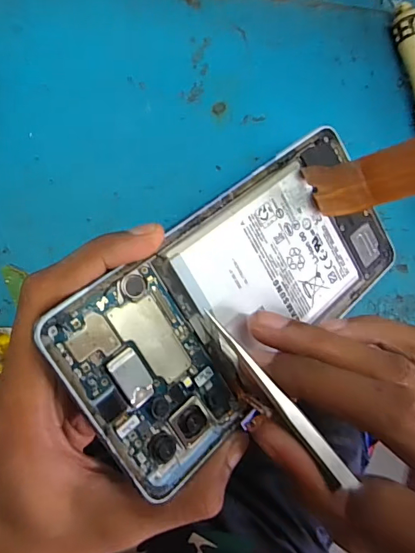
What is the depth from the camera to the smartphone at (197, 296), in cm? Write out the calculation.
Edges: (85, 417), (377, 219)
True size across the line of sight ≈ 13.6 cm
Apparent size = √((377 − 85)² + (417 − 219)²) = 353 px
Focal length ≈ 430 px
Depth = focal length × true size / apparent size = 430 × 13.6 / 353 = 16.6 cm
